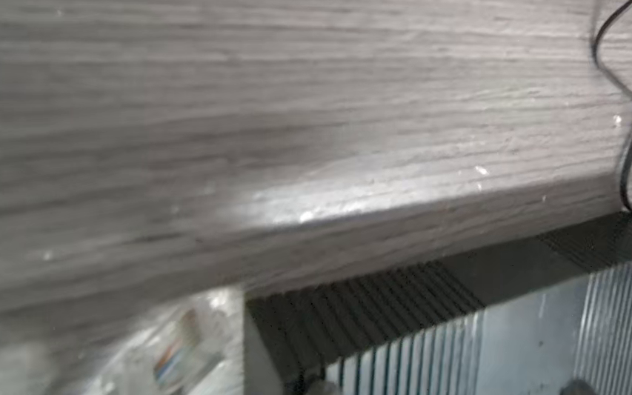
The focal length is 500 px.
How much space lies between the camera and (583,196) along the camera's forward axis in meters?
0.160

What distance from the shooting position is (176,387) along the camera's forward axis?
0.393 ft

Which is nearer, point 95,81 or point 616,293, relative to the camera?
point 95,81

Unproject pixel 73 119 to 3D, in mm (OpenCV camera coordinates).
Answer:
(-41, -14, 102)

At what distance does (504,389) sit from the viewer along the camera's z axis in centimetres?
13.2

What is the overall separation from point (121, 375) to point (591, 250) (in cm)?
12.8

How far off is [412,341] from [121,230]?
0.208ft

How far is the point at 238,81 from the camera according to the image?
0.357 feet

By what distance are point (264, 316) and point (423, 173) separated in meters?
0.051

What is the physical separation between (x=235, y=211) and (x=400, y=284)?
0.045m

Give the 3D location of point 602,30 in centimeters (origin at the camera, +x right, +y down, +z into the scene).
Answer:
(9.1, -4.9, 13.8)

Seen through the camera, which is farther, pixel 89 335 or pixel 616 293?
pixel 616 293

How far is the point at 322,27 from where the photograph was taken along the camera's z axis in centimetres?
11.0

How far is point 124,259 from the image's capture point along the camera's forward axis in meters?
0.114

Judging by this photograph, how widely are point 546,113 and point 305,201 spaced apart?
0.079 meters

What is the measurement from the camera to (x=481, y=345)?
12.4cm

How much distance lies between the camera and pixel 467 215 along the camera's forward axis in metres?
0.143

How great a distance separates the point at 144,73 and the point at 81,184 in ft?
0.073

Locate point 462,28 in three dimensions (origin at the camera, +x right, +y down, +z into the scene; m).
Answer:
(0.038, -0.041, 0.122)

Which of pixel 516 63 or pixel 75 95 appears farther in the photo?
pixel 516 63

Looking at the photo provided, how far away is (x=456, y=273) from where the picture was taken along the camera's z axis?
0.446ft
